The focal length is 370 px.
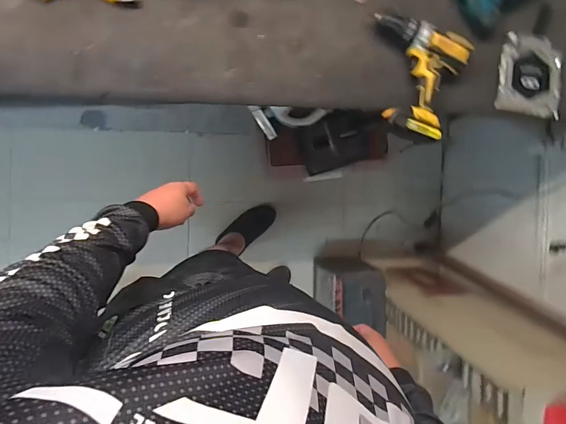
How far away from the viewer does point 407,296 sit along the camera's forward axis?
122.5 centimetres

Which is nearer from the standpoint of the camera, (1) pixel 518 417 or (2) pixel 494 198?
(1) pixel 518 417

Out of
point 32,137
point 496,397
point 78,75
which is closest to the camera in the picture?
point 78,75

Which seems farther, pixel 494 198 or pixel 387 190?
pixel 387 190

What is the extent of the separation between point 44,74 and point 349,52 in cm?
53.9

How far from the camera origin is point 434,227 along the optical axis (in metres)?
1.627

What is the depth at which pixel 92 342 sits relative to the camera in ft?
1.284

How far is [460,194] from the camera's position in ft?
4.668

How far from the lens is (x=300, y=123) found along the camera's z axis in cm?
101.2

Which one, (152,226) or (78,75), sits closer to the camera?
(152,226)

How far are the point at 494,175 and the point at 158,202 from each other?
1.123 metres

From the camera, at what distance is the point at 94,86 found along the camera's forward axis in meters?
0.651

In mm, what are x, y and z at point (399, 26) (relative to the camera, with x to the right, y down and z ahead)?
(213, -339, 657)

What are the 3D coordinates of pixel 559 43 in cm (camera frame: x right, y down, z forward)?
(61.2, -37.4, 78.6)

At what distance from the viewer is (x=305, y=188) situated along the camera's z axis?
4.890 feet

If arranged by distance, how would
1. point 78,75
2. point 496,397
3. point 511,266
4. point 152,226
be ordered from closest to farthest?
point 152,226 < point 78,75 < point 496,397 < point 511,266

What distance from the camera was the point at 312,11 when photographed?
0.660 meters

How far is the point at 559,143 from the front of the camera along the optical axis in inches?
35.55

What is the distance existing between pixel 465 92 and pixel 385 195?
0.476 meters

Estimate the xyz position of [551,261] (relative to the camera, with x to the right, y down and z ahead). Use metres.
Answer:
(0.736, 0.135, 1.009)

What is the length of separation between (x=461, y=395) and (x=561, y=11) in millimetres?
880

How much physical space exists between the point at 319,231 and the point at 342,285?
11.39 inches

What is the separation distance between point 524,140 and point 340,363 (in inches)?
42.27
